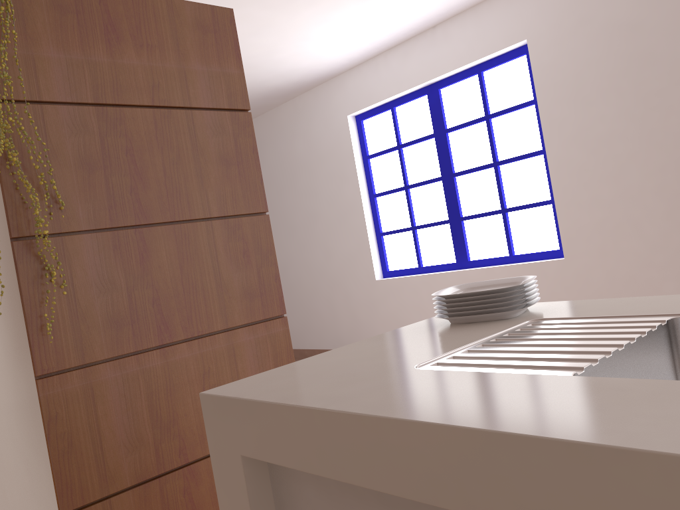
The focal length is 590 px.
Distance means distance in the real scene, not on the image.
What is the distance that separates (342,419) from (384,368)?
0.75ft

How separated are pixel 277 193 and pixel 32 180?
4213mm

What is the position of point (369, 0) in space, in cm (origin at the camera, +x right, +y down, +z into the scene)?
(18, -157, 364)

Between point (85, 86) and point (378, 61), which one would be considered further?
point (378, 61)

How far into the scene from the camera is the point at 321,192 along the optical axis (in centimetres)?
542

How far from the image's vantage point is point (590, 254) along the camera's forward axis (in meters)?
3.66

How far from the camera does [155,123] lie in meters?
2.00

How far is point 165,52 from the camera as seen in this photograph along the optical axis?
2.05 m

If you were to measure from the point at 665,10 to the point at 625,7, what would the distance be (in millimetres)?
219

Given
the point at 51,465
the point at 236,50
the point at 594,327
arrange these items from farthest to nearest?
the point at 236,50
the point at 51,465
the point at 594,327

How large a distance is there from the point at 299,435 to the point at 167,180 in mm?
1371

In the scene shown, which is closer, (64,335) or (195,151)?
(64,335)

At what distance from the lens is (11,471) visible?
2.08m

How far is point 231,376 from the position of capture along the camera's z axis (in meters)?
2.09

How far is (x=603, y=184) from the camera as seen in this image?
354cm

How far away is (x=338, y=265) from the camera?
539cm

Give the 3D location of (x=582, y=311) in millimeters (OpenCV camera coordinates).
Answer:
(500, 116, 1217)

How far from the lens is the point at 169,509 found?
188 centimetres

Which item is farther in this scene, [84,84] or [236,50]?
[236,50]

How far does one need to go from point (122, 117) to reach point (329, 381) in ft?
4.45

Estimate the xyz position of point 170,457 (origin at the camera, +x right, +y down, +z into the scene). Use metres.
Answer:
(-0.55, 0.66, 1.90)

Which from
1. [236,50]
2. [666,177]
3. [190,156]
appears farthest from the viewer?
[666,177]

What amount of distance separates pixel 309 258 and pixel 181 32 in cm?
368
